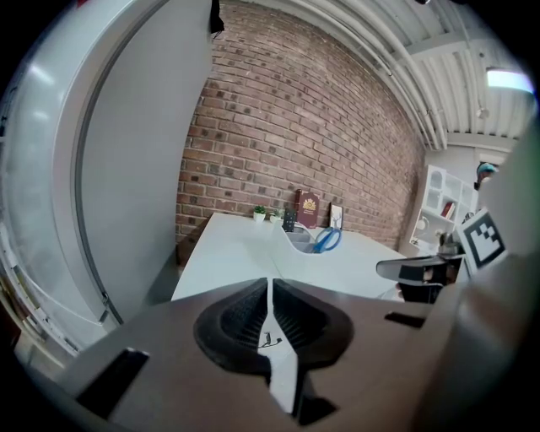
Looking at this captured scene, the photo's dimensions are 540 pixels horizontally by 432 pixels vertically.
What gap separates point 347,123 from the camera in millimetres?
766

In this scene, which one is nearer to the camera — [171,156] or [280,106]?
[171,156]

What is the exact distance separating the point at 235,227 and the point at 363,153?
45.62 inches

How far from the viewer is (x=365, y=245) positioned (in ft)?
2.337

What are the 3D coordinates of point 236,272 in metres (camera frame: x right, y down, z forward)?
(-0.076, 0.133, 0.276)

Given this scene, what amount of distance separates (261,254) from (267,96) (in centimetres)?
83.1

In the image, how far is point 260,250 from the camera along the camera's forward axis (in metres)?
0.405

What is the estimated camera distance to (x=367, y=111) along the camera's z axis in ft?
2.597

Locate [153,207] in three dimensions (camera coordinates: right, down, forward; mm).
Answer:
(-386, -28, 340)

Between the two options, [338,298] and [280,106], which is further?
[280,106]

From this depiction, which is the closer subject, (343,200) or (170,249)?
(170,249)

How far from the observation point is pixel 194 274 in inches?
9.04

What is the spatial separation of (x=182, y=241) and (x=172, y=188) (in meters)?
0.345

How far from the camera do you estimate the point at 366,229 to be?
1.144 metres

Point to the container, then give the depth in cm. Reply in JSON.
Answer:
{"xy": [299, 239], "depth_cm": 35.5}

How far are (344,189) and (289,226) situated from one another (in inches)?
31.74

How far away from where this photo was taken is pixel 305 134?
0.704m

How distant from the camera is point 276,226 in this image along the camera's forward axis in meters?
0.380
